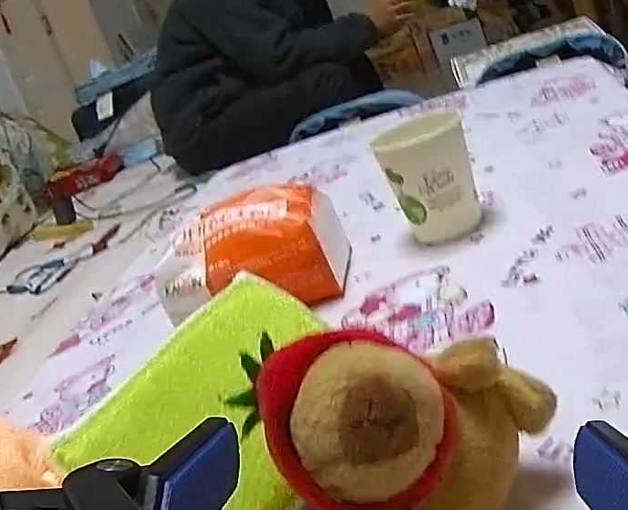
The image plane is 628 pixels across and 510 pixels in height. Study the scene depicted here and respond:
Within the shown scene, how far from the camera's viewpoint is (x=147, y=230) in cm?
114.7

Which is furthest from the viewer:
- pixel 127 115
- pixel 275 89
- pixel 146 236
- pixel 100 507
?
pixel 127 115

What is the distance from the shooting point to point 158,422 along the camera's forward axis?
0.656 feet

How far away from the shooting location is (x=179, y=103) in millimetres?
1384

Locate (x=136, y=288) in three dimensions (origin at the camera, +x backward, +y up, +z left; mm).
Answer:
(-602, -30, 161)

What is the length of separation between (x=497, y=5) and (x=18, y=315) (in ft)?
10.400

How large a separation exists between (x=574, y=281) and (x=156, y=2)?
136.28 inches

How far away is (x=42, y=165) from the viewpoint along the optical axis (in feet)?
5.514

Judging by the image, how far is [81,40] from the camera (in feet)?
8.701

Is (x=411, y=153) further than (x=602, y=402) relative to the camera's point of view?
Yes

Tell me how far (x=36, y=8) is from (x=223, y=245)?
266.8 cm

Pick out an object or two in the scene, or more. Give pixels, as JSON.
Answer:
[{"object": "plush bear", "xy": [395, 441]}]

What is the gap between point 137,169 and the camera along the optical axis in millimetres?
1667

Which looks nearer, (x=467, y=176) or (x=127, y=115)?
(x=467, y=176)

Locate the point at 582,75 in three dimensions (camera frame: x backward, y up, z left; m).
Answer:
(-0.679, 0.197, -0.287)

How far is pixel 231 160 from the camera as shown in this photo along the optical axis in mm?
1390

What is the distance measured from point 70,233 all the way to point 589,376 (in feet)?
4.114

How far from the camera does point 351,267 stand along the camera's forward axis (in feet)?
1.463
